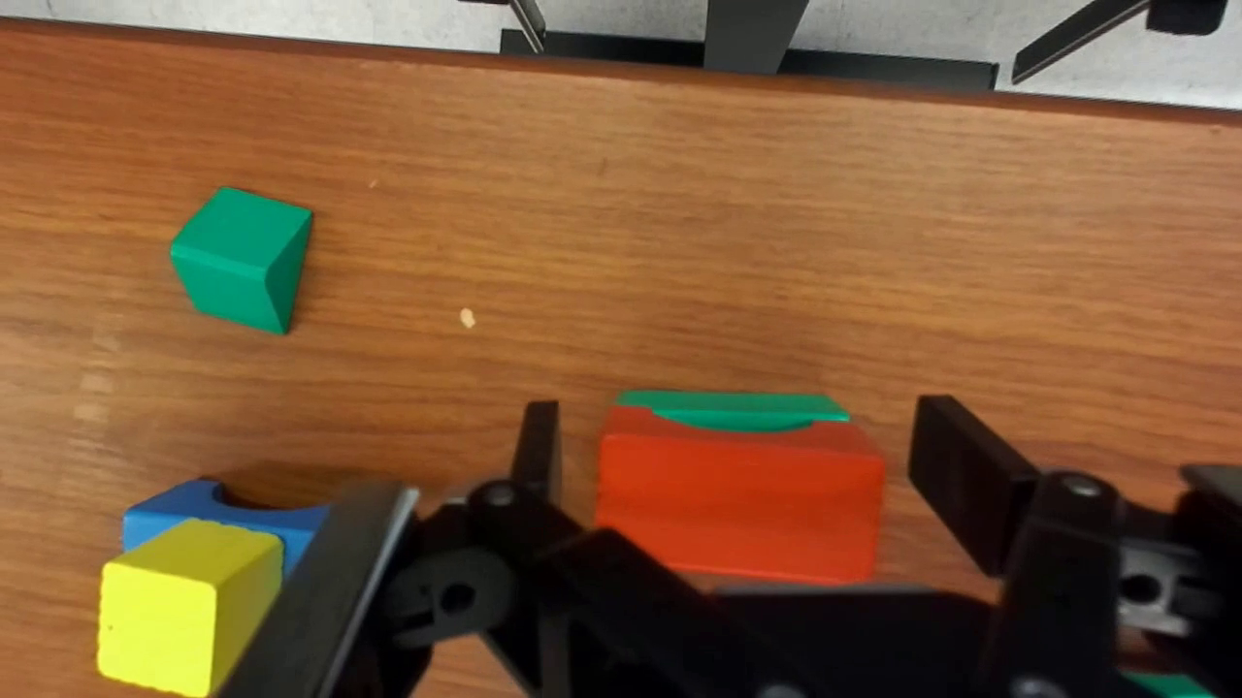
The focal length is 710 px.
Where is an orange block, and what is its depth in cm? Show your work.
Position in the image: (741, 499)
Opposite edges: (599, 485), (880, 507)
Size in the image = sqrt((880 - 599)^2 + (507 - 485)^2) = 282 px
True size: about 6.3 cm
Distance from the camera = focal length * true size / size in the image = 710 * 6.3 / 282 = 15.9 cm
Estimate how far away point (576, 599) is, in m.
0.09
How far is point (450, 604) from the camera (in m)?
0.11
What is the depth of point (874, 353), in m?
0.21
